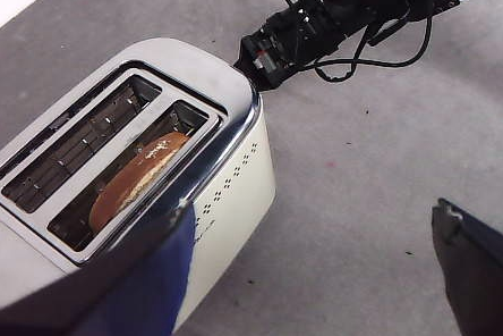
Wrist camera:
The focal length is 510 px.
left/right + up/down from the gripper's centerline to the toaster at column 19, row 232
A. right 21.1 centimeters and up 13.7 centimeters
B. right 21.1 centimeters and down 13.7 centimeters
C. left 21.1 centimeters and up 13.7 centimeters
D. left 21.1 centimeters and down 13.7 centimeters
D

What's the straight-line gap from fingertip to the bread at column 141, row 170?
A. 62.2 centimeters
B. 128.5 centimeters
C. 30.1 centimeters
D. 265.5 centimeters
C

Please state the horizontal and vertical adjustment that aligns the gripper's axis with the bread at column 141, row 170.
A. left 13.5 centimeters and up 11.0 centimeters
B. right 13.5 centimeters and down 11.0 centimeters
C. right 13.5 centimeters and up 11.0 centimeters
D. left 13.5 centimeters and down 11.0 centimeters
D

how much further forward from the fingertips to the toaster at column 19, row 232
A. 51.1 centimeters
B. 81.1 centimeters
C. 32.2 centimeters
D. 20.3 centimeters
D

